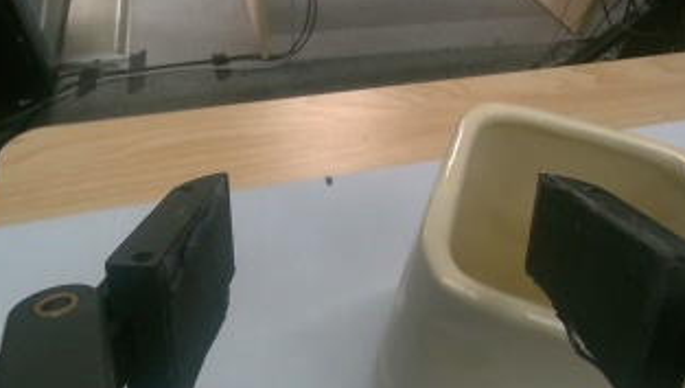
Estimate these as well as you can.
The range from the camera to point <395, 213> is 26.8 centimeters.
The depth of the cup at <526, 310> is 9.5 centimeters.
Looking at point <112, 33> and point <366, 165>, the camera sits closer to point <366, 165>.
Measured in 3D, the distance from the cup at <526, 310> to point <318, 277> is 15.1 centimeters.
